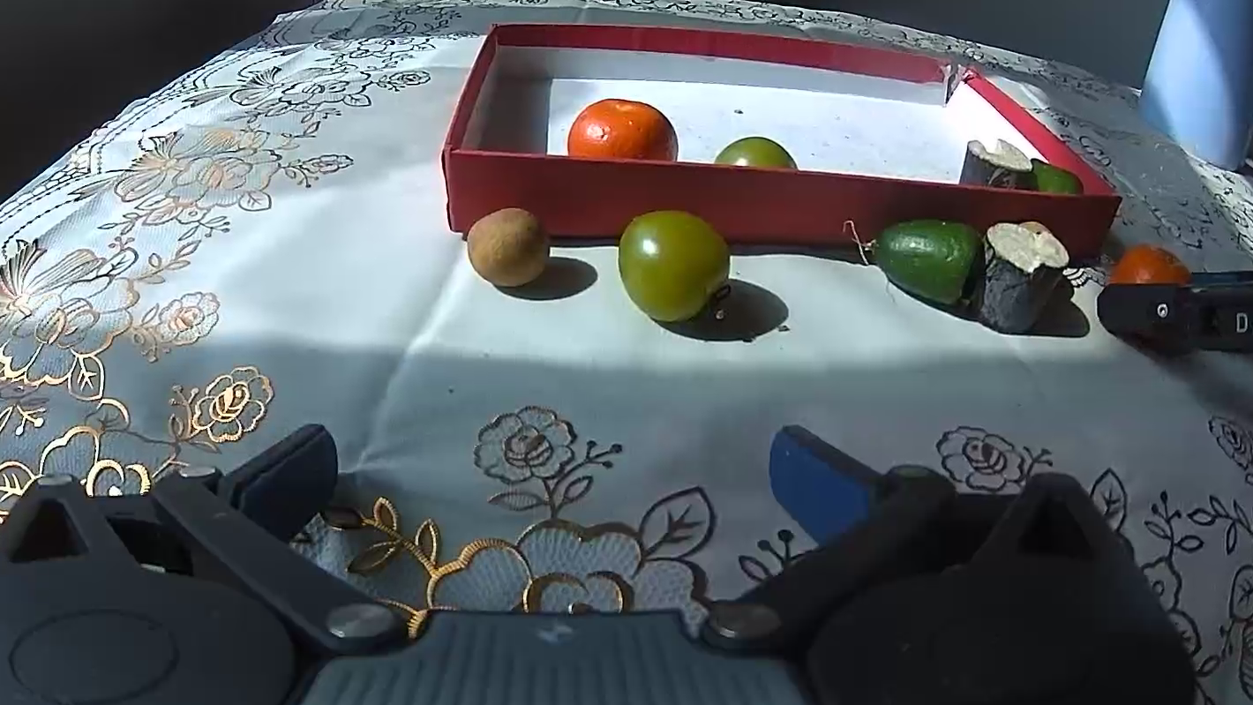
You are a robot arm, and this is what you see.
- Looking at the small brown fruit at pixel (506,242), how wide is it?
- 1.0 inches
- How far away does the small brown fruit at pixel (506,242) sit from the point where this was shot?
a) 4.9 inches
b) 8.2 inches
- b) 8.2 inches
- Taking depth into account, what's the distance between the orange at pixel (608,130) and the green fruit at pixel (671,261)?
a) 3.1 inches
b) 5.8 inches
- a) 3.1 inches
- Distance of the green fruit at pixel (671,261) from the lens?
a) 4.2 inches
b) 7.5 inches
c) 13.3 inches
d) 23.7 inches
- b) 7.5 inches
